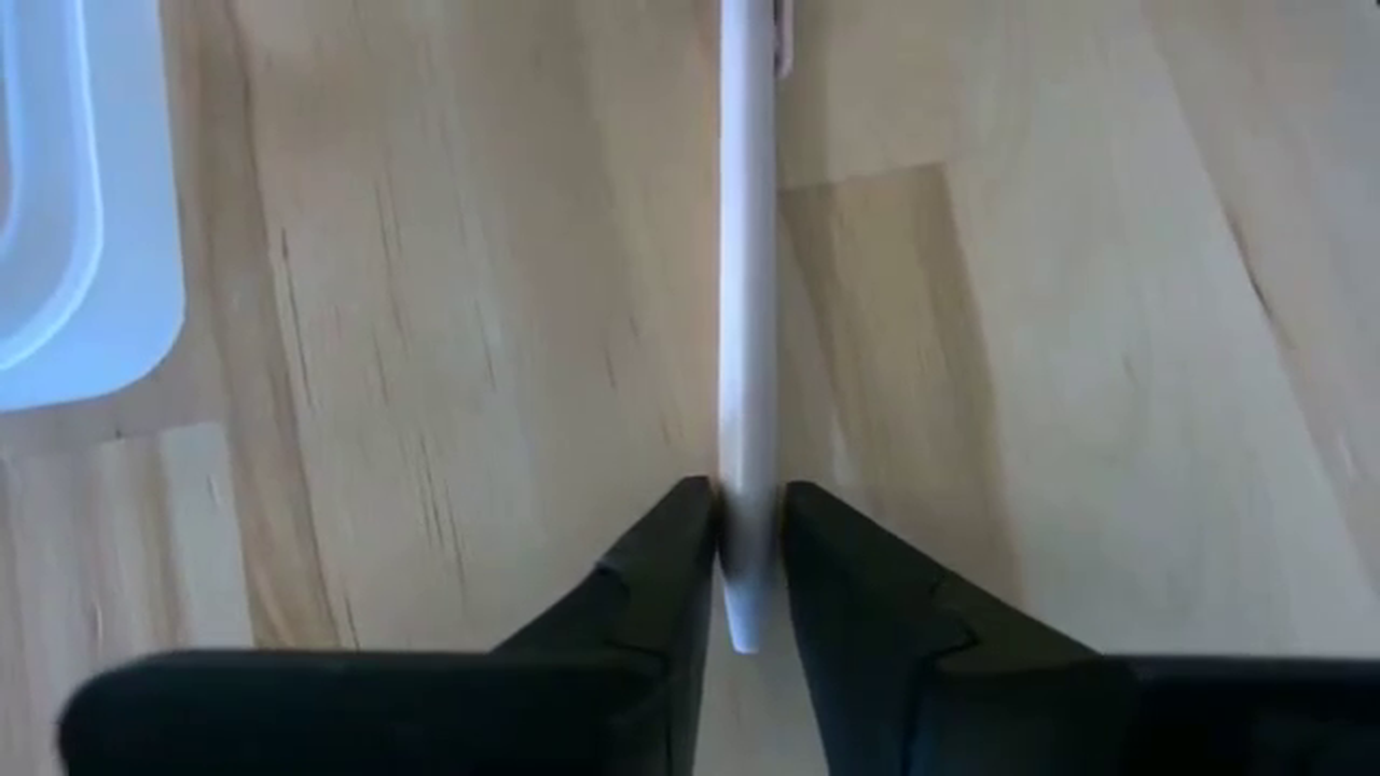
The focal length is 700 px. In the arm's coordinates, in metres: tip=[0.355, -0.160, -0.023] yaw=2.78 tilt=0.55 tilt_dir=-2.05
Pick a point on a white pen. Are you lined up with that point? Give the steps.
White pen: pixel (749, 324)
Going straight down, the gripper lands at: (760, 516)
Error right in the picture ≈ -0.004 m
Error up in the picture ≈ 0.026 m
Picture right, in the arm's axes = (cos(yaw), sin(yaw)) = (cos(2.78), sin(2.78)) = (-0.935, 0.354)
Picture up, in the arm's axes = (-sin(yaw), cos(yaw)) = (-0.354, -0.935)
Move = error right * picture right + error up * picture up = -0.004 * (-0.935, 0.354) + 0.026 * (-0.354, -0.935) = (-0.005, -0.026) m
Goal = tip + move = (0.355, -0.160) + (-0.005, -0.026) = (0.350, -0.186) m
Distance to move = sqrt((-0.005)^2 + (-0.026)^2) = 0.026 m
Lined up (within 0.02 m)? 0.026 >= 0.02, so no
